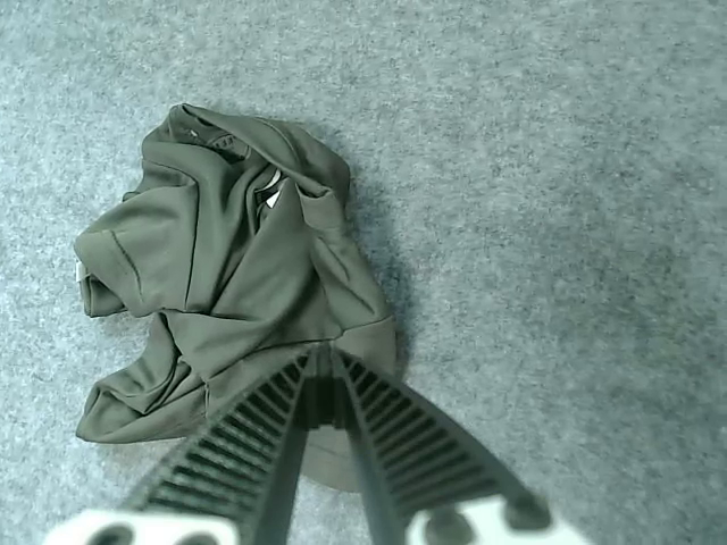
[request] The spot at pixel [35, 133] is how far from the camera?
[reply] Looks like 0.369 m.
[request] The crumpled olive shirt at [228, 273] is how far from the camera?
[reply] Looks like 0.290 m.
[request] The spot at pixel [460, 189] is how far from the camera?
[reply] Looks like 0.312 m.
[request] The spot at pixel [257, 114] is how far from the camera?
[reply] Looks like 0.343 m.
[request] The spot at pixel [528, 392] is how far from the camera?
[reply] Looks like 0.287 m.
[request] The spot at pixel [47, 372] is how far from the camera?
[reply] Looks like 0.338 m.
